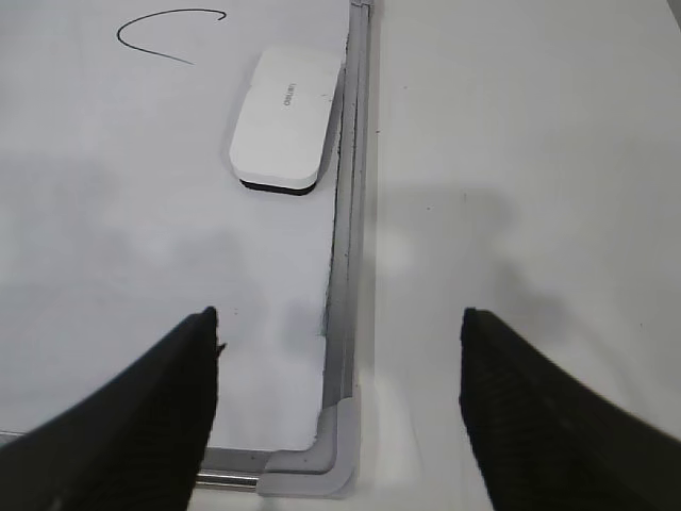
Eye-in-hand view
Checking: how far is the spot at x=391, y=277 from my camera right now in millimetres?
Around 348 mm.
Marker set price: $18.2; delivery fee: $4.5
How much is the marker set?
The marker set costs $18.2.
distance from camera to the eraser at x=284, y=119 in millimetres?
Somewhere near 369 mm.
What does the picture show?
A whiteboard with a grey frame lies on a pale surface, with a white rounded block and a dark curved pen stroke on it, and two dark gripper fingers in the foreground.
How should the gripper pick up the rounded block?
Grip it across its narrower sides and lift it straight up.
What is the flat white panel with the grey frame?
A whiteboard
